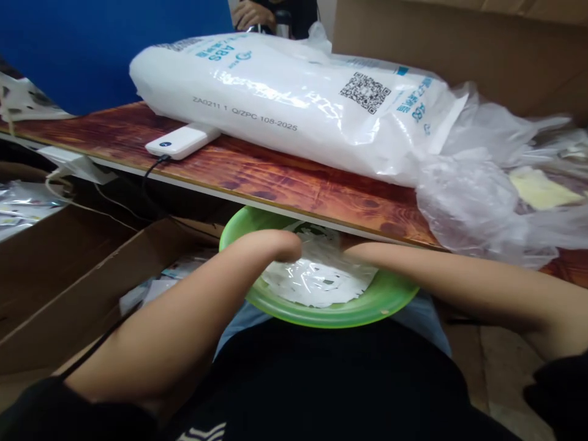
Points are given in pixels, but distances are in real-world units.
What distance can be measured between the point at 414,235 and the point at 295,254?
0.652 ft

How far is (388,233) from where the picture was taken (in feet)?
0.979

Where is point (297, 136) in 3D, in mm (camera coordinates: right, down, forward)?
(7, -200, 344)

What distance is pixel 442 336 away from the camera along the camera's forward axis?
1.160 ft

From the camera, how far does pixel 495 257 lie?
229 mm

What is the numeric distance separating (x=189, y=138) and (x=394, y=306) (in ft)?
1.781

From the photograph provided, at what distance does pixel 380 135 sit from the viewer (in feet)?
0.990

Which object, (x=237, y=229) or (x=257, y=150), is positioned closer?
(x=237, y=229)

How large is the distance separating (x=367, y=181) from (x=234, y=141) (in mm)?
328

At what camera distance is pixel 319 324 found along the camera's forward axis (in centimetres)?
24.1

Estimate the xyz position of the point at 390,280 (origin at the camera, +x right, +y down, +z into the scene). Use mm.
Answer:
(183, 150, 345)

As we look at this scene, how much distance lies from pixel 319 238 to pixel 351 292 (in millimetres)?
170

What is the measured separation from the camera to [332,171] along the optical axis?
40.2cm

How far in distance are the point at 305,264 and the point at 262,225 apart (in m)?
0.145

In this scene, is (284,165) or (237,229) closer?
(237,229)

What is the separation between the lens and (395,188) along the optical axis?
36.7 cm

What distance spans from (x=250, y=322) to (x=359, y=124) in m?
0.501

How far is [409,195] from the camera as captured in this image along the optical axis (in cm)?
35.6

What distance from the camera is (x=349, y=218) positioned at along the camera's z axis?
31.7cm

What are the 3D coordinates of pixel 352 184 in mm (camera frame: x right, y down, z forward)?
(119, -97, 375)
